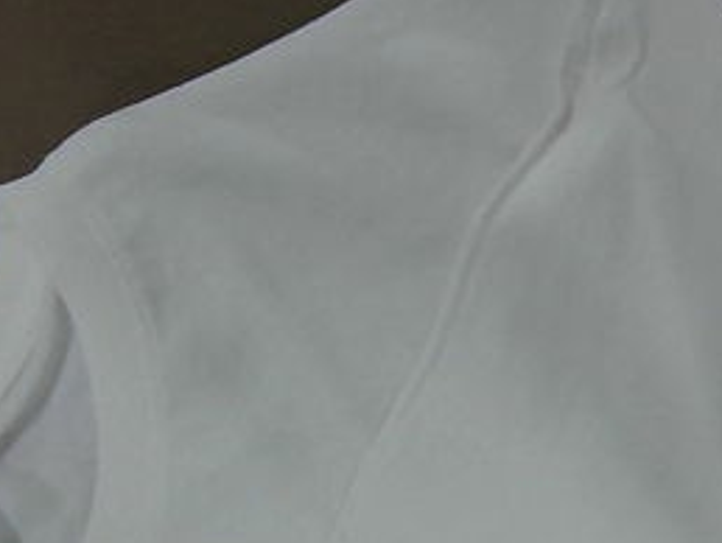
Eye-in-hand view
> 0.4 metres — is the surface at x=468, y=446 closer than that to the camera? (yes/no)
yes
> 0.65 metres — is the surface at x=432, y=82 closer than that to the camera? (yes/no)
yes
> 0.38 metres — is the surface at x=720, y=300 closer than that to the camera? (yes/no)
yes
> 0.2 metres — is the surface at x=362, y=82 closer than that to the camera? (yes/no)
no
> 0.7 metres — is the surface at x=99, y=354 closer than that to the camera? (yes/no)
yes
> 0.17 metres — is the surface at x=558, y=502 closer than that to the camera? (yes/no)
no
